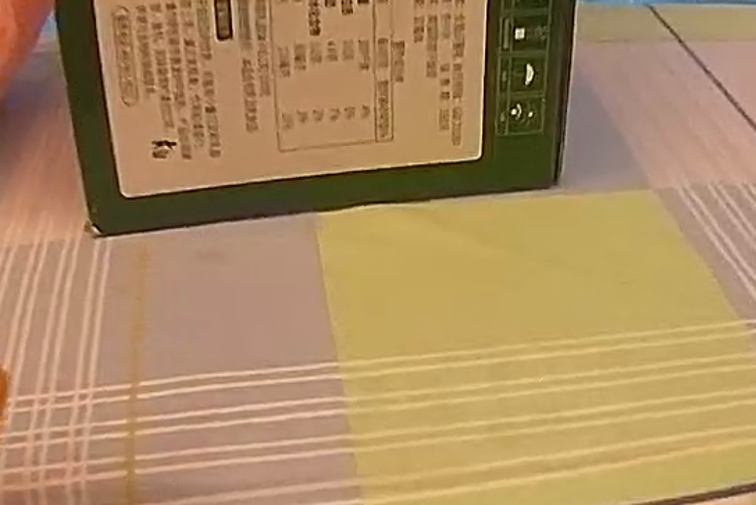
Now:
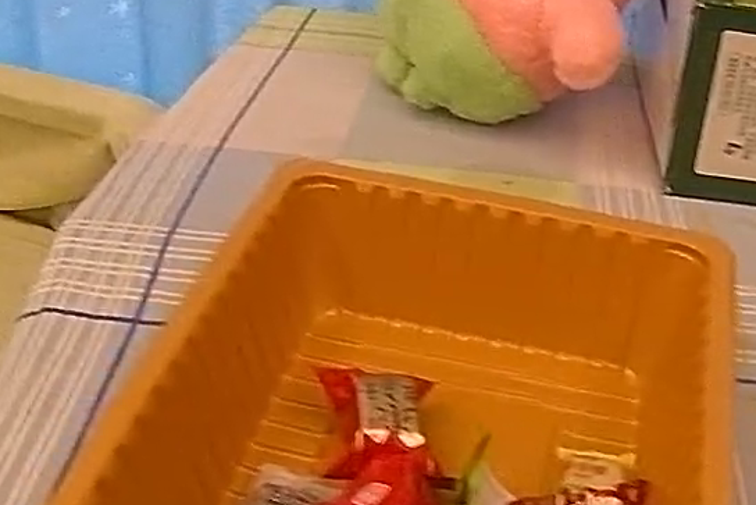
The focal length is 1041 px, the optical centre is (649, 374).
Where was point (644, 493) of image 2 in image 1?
out of view
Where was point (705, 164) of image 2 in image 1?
[131, 181]
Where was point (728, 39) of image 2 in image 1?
out of view
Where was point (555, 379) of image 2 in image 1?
out of view
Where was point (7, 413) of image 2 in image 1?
out of view
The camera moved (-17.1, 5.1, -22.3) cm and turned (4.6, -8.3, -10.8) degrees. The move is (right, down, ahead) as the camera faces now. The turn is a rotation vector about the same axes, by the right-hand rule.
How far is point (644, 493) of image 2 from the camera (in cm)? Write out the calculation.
Match in image 1: out of view, so can't triangulate
Estimated depth ≈ 40.6 cm
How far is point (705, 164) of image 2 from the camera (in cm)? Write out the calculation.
Match in image 1: (131, 181)
Lens distortion: too large to triangulate
Estimated depth ≈ 63.3 cm
